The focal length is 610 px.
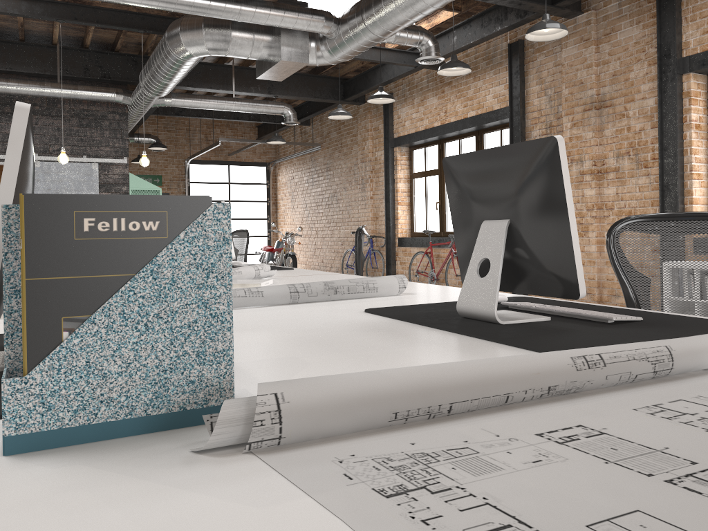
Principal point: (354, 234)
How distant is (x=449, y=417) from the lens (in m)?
0.84

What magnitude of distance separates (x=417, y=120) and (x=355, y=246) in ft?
19.1

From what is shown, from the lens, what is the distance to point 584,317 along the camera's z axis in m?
1.68

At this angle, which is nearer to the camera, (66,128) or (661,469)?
(661,469)

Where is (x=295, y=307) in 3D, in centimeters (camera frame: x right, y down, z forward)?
(-20, 25, 212)

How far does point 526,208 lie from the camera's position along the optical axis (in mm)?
1612

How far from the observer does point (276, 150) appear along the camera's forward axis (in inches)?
656

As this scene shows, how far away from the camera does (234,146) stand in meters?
16.3

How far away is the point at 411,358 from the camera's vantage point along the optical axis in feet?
4.06

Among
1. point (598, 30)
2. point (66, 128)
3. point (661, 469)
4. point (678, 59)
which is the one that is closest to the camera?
point (661, 469)

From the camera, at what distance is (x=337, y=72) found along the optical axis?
12019 mm

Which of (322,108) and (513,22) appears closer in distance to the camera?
(513,22)

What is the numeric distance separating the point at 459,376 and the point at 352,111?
12.1 meters

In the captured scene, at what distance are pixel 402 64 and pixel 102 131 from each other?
5.03 m

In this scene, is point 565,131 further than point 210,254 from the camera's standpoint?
Yes

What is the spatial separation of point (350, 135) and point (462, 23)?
4.57m

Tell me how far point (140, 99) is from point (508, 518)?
9.79 metres

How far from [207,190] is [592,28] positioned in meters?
11.1

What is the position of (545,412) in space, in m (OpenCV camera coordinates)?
(0.27, 0.25, 0.86)

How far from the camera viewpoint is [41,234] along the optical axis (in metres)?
0.74

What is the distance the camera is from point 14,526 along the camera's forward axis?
55 cm

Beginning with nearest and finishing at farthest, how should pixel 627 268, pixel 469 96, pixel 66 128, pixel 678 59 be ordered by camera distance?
pixel 627 268 < pixel 678 59 < pixel 469 96 < pixel 66 128

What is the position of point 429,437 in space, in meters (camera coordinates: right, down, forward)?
(0.09, 0.25, 0.76)
